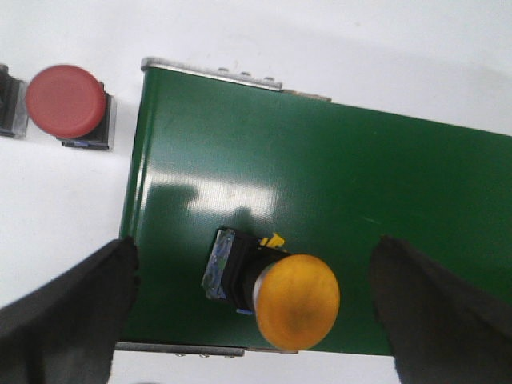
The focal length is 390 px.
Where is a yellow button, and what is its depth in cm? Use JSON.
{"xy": [298, 298], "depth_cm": 14.5}
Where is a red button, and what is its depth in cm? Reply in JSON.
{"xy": [66, 103], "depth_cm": 20.7}
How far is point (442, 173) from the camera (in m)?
0.255
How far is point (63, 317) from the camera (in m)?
0.076
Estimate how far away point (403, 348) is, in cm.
9.7
